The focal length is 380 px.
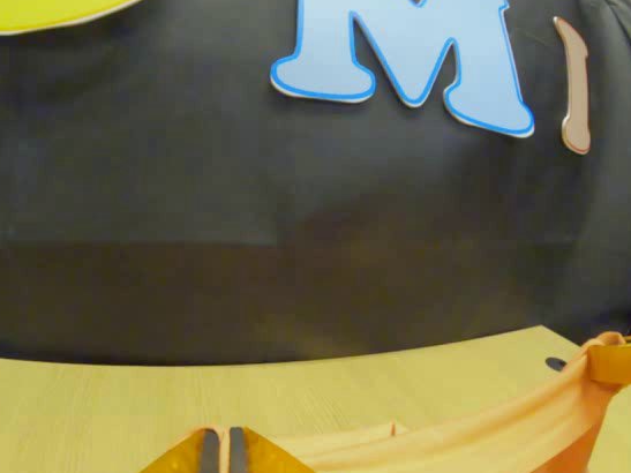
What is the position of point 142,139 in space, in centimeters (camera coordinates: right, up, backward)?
(-17.7, 12.3, -35.0)

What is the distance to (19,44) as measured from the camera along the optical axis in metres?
0.271

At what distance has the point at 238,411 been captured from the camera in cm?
34.6

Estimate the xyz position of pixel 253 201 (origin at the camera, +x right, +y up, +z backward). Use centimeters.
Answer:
(-6.8, 4.5, -40.5)

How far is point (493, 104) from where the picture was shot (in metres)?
0.487

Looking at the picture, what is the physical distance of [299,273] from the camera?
1.459 feet

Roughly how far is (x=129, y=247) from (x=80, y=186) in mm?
96

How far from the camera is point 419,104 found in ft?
1.473

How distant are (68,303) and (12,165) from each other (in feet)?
0.656

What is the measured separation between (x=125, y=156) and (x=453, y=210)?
0.425m

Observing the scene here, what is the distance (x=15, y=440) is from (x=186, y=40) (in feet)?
1.675

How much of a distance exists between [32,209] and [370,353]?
49.7 centimetres

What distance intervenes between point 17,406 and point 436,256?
0.568 m

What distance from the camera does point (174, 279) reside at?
39.3cm

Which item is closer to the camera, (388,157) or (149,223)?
(149,223)

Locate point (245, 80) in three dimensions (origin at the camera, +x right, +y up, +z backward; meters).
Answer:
(-0.068, 0.201, -0.377)

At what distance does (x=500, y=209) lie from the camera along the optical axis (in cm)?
52.3

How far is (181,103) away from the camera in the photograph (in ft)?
1.173

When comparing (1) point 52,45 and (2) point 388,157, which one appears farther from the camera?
(2) point 388,157

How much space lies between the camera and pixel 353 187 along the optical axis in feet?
1.460

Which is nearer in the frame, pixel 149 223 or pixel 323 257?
pixel 149 223
